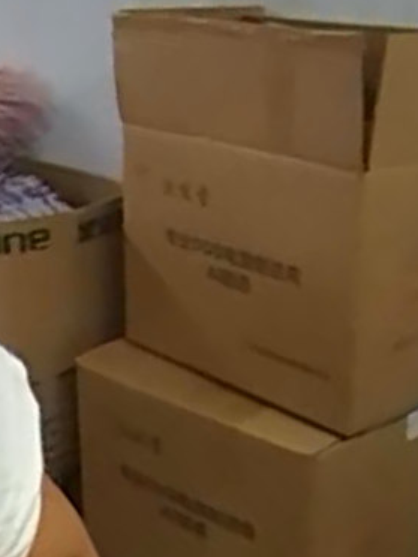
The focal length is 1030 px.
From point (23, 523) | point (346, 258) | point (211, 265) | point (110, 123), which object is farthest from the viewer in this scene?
point (110, 123)

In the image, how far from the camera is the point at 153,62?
1403 millimetres

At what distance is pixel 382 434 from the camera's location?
140.1cm

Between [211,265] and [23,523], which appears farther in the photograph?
[211,265]

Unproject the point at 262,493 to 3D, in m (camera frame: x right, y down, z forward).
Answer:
(0.074, 0.293, 1.394)

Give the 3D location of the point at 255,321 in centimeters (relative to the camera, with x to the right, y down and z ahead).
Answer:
(6.2, 5.7, 136.4)

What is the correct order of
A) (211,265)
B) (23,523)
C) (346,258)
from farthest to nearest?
(211,265)
(346,258)
(23,523)

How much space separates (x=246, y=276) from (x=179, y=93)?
0.259 m

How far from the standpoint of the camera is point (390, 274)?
4.312ft

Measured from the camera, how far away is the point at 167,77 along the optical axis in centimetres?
139.0

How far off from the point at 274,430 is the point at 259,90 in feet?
1.444

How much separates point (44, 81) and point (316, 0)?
1.886 ft

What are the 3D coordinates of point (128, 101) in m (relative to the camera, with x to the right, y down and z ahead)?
(-0.112, -0.247, 1.452)

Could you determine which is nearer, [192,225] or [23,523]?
[23,523]

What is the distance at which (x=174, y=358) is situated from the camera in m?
1.464

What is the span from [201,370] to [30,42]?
83.3 cm

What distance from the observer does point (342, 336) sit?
1300 mm

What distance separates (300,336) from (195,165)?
279 mm

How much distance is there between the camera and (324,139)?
48.68 inches

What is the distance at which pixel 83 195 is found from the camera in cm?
160.3

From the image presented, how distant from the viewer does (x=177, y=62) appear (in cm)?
136.9

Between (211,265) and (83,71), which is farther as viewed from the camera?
(83,71)

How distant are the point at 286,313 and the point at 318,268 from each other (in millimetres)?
77
